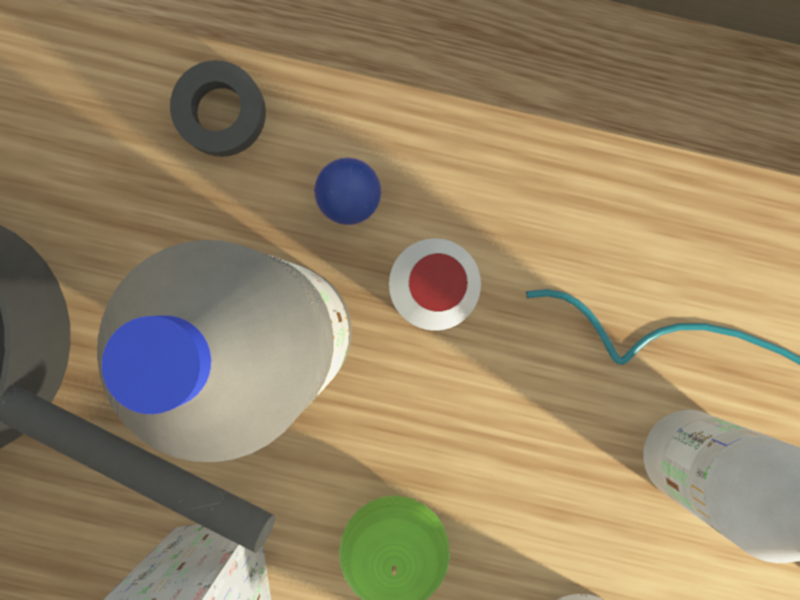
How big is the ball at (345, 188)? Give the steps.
Actual span ≈ 4.2 cm
Edge pixels: (324, 167), (371, 214)
Apparent span = √((371 - 324)² + (214 - 167)²) = 66 px
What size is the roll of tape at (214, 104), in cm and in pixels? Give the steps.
Actual span ≈ 6.2 cm
Edge pixels: (183, 73), (252, 143)
Apparent span = √((252 - 183)² + (143 - 73)²) = 98 px
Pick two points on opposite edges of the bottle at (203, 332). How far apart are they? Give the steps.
Actual span ≈ 8.5 cm
Edge pixels: (133, 269), (297, 416)
Apparent span = √((297 - 133)² + (416 - 269)²) = 220 px
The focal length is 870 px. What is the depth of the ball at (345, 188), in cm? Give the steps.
Distance from the camera = focal length × actual span / apparent span = 870 × 4.2 / 66 = 55.4 cm
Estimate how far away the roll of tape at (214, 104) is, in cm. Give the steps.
Distance from the camera = focal length × actual span / apparent span = 870 × 6.2 / 98 = 55.0 cm
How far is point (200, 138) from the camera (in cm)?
55.8
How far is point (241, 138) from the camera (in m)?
0.558
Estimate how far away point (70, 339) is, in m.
0.576
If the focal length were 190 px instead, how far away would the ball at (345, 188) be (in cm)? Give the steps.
Distance from the camera = focal length × actual span / apparent span = 190 × 4.2 / 66 = 12.1 cm
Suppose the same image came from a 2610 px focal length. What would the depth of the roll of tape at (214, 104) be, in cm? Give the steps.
Distance from the camera = focal length × actual span / apparent span = 2610 × 6.2 / 98 = 165.1 cm
